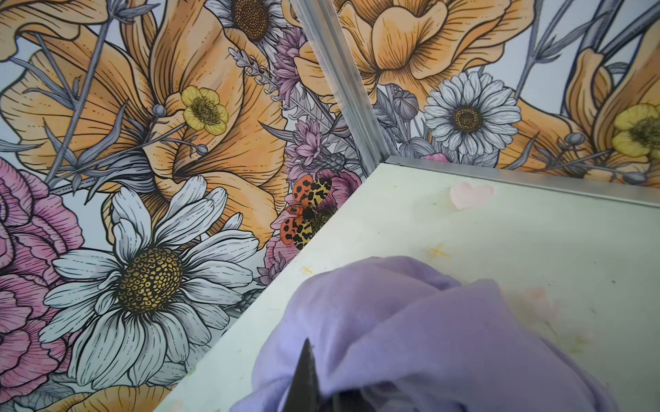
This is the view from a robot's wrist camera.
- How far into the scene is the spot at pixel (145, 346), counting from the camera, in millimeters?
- About 377 millimeters.
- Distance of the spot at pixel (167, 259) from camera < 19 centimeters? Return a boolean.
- False
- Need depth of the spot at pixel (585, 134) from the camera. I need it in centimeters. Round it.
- About 24 centimeters.
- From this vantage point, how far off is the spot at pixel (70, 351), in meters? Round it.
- About 0.33 meters.
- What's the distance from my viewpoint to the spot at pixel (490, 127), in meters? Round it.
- About 0.31 meters.
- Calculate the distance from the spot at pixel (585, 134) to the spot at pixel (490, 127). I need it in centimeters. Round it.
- About 9 centimeters.
